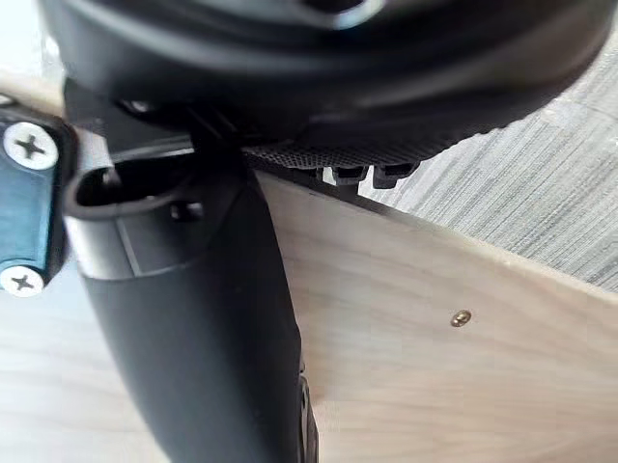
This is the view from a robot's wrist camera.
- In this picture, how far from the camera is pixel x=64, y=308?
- 10 centimetres
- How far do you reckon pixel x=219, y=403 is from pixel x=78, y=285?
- 7 centimetres
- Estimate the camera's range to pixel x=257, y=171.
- 8 centimetres
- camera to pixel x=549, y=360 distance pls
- 16 centimetres
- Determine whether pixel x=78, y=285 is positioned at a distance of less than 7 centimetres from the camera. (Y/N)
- N
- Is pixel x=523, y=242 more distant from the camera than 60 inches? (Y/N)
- N
